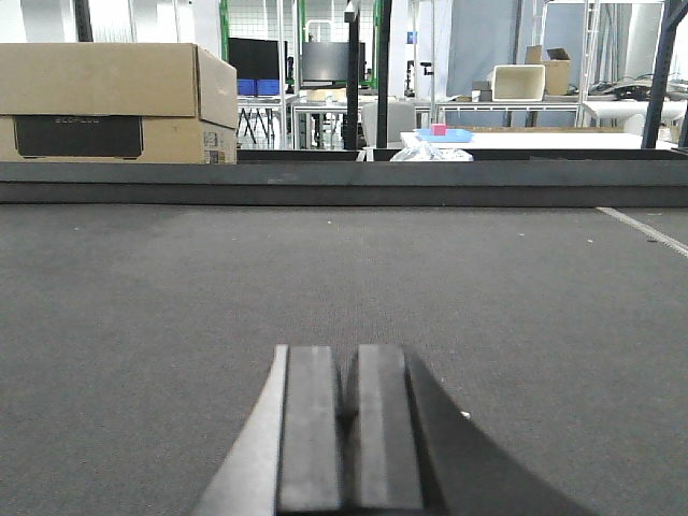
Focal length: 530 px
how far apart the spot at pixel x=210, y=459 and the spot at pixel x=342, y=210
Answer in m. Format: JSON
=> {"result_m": 0.644}
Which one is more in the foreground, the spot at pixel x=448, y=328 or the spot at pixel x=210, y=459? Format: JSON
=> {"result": "spot at pixel x=210, y=459"}
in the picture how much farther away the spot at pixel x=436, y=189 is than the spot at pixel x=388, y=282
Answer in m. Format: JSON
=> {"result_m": 0.355}
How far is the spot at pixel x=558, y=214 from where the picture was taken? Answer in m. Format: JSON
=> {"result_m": 0.905}
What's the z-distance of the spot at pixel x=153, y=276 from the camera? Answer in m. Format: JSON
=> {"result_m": 0.637}
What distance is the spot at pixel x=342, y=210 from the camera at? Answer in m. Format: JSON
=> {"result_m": 0.935}
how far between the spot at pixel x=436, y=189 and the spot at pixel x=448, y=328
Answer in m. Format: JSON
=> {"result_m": 0.498}
